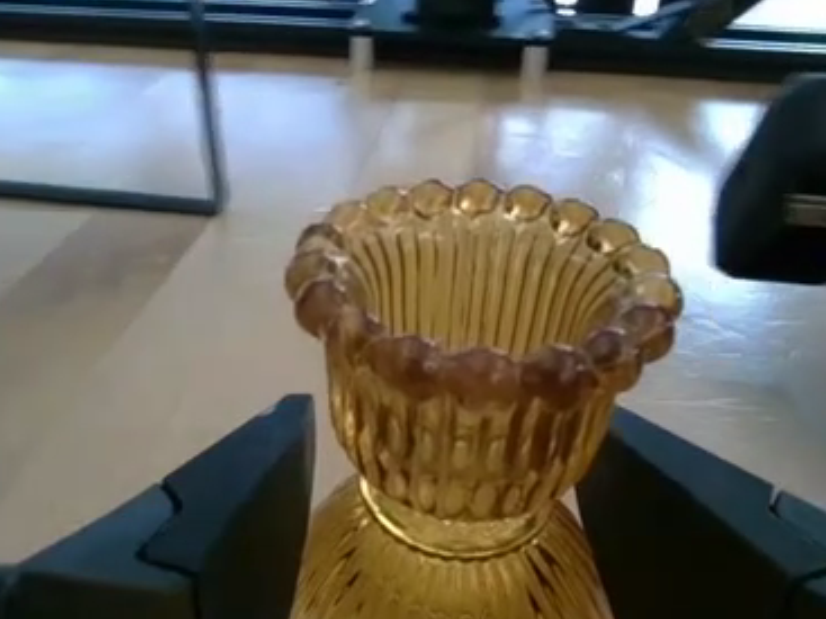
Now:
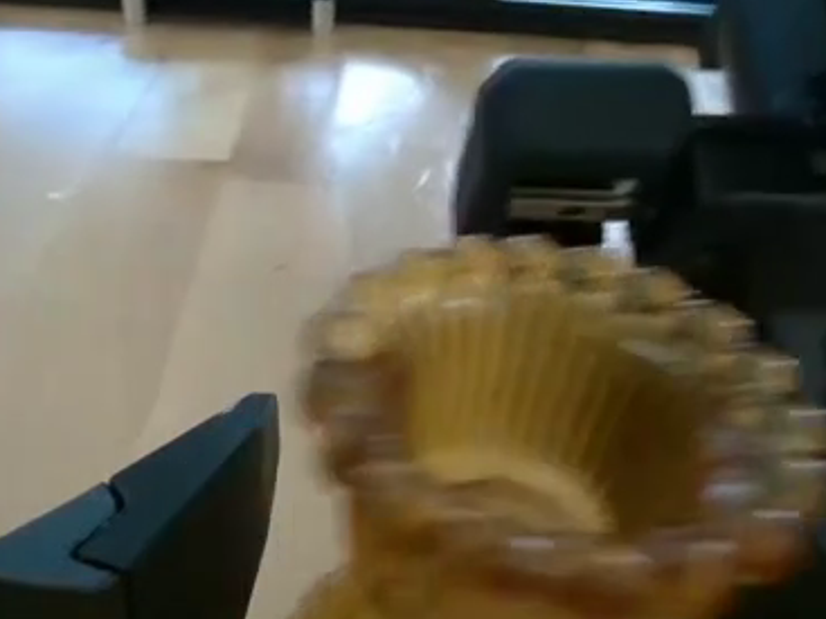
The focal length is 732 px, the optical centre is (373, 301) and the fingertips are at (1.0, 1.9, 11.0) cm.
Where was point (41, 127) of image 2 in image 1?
[290, 154]
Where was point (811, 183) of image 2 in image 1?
out of view
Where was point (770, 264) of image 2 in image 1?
out of view
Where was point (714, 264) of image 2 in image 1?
out of view
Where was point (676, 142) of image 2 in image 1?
out of view
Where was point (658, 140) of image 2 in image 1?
out of view
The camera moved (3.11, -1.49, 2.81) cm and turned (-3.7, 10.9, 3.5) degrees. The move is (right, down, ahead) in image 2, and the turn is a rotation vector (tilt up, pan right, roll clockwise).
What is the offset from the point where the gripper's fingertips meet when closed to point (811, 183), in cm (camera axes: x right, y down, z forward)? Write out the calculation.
Match in image 1: out of view, so can't triangulate
Estimated depth ≈ 13.8 cm
Right of the camera = (x - centre x) · depth / focal length = (811 - 373) · 13.8 / 732 = 8.3 cm
Down from the camera = (y - centre y) · depth / focal length = (183 - 301) · 13.8 / 732 = -2.2 cm
Offset = (right, down, depth) - fingertips = (8.3, -2.2, 13.8) - (1.0, 1.9, 11.0) = (7.3, -4.1, 2.8) cm
Between the fingers? no
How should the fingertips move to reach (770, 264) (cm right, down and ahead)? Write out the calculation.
Match in image 1: out of view, so can't triangulate
Estimated depth ≈ 14.1 cm
Right of the camera = (x - centre x) · depth / focal length = (770 - 373) · 14.1 / 732 = 7.6 cm
Down from the camera = (y - centre y) · depth / focal length = (264 - 301) · 14.1 / 732 = -0.7 cm
Offset = (right, down, depth) - fingertips = (7.6, -0.7, 14.1) - (1.0, 1.9, 11.0) = (6.6, -2.6, 3.1) cm
Between the fingers? no
